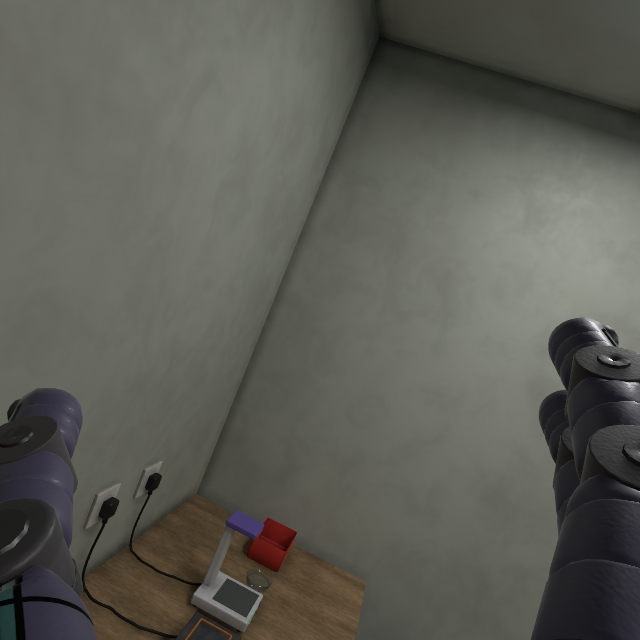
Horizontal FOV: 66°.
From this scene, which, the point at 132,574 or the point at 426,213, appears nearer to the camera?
the point at 132,574

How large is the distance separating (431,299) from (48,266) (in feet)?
3.955

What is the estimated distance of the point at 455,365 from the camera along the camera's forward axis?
1.606 m

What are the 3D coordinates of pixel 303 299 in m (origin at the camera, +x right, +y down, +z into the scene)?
(-0.057, -0.071, 1.707)

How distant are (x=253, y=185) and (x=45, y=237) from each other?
62.0 centimetres

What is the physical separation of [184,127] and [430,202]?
993 millimetres

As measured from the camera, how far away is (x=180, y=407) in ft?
4.308

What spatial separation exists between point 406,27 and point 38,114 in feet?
4.423

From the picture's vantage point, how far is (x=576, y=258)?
1542mm

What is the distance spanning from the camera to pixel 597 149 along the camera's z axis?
1535 millimetres

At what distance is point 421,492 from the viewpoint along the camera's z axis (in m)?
1.621

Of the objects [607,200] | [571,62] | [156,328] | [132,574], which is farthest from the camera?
[607,200]

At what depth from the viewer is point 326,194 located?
169.7 centimetres

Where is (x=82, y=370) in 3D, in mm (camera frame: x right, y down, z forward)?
(-406, 86, 839)

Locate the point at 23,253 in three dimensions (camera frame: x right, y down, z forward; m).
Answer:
(-0.377, -0.085, 0.625)

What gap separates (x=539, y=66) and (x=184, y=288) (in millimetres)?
1253

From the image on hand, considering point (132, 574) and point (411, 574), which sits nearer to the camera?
point (132, 574)

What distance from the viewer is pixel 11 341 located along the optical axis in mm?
664

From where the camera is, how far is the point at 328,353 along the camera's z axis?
66.42 inches

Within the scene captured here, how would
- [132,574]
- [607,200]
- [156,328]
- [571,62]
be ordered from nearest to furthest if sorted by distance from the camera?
[156,328] → [132,574] → [571,62] → [607,200]

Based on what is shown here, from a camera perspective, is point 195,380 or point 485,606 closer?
point 195,380

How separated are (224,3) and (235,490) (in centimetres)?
147.0

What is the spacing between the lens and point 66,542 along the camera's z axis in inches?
2.66
